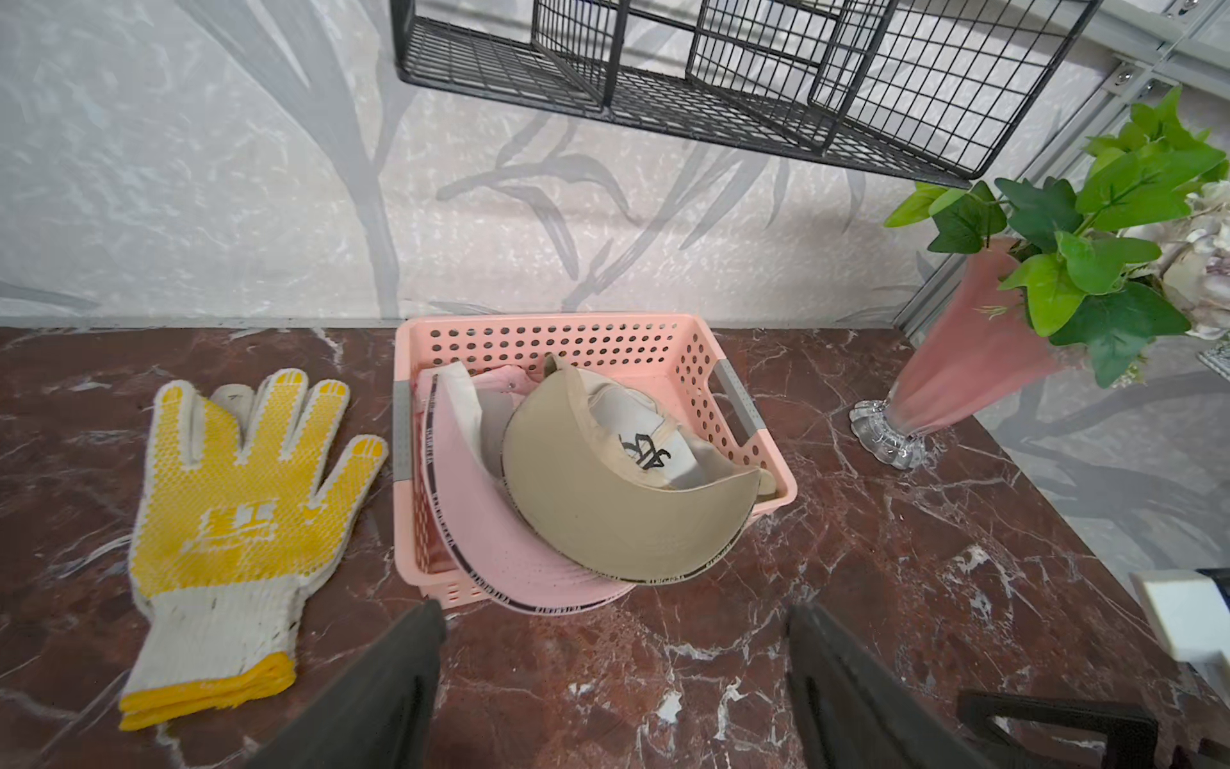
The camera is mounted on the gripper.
estimated depth of the pink basket: 40.7cm.
the tan cap width across: 15.9cm.
the yellow glove depth estimate: 31.0cm.
direct distance the yellow glove @ (239, 499)–the pink basket @ (546, 323): 26.3cm.
